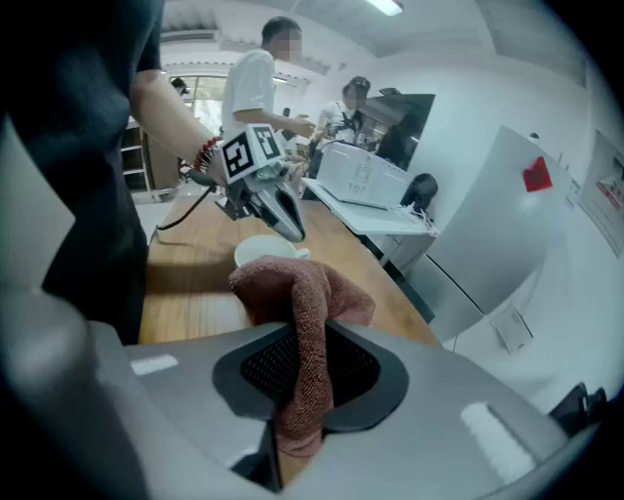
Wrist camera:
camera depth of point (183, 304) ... 19.5 centimeters
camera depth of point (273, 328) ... 8.8 centimeters
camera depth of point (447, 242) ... 65.0 centimeters
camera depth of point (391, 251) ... 145.4 centimeters
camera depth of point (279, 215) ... 22.5 centimeters
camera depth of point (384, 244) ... 152.1 centimeters
